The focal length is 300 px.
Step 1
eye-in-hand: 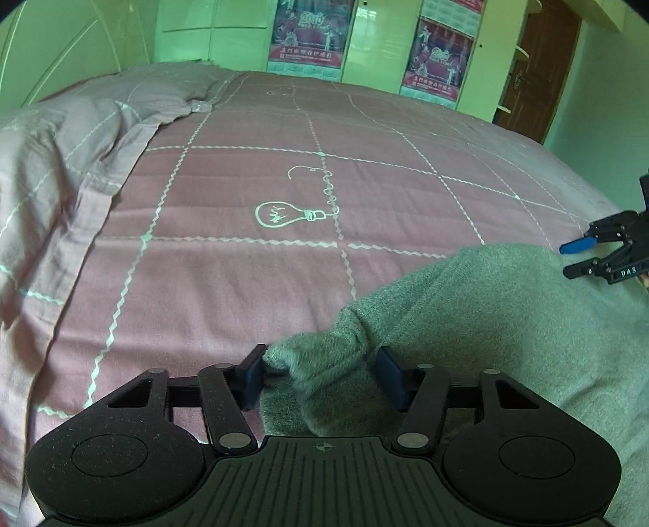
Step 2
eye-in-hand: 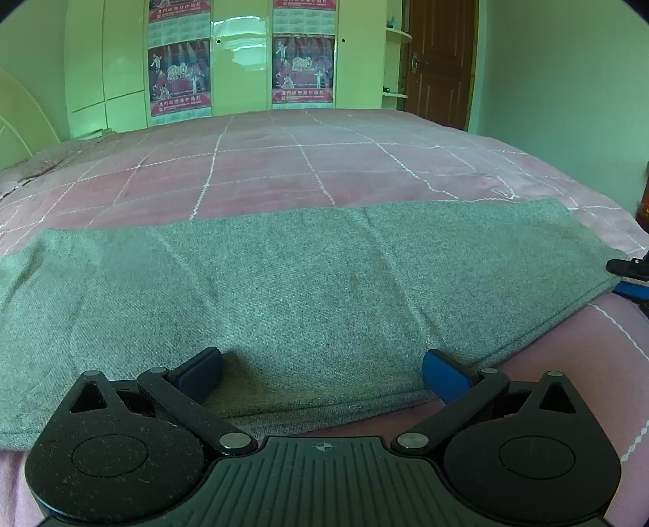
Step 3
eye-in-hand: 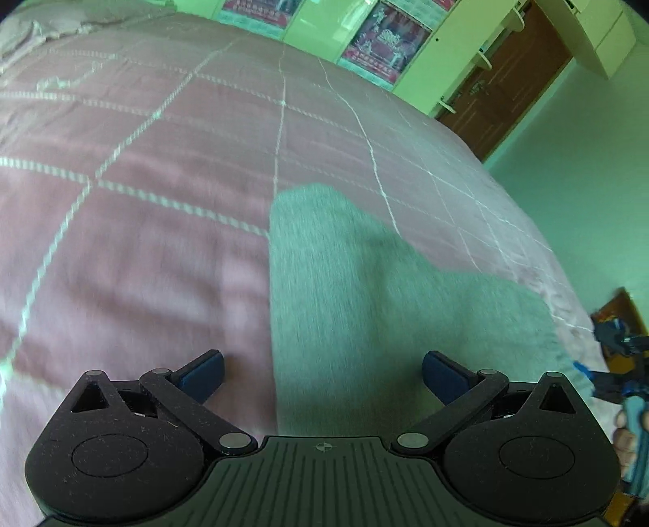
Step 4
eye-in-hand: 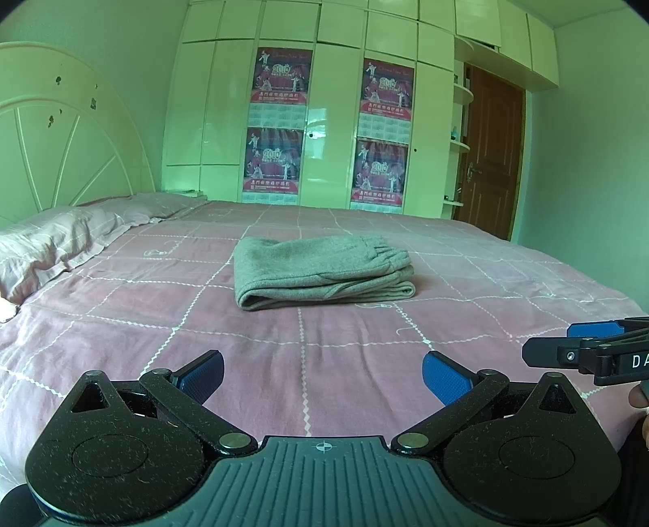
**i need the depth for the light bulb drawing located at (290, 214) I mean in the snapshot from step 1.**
7.9 inches

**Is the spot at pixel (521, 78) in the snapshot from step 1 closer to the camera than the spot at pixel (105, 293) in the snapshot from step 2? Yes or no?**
no

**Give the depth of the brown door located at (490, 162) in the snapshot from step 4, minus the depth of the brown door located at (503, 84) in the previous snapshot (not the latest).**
24.0 inches

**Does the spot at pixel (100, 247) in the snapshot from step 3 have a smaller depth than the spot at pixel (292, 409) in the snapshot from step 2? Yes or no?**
no

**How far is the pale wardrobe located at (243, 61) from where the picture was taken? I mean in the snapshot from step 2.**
53.6 inches

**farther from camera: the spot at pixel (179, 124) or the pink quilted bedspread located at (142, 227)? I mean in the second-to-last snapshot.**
the spot at pixel (179, 124)

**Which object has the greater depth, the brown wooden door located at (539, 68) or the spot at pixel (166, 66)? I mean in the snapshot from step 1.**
the brown wooden door located at (539, 68)

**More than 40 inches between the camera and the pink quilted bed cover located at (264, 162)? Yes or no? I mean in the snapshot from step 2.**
no

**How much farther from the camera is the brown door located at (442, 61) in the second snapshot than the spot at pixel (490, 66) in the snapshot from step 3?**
16.8 inches

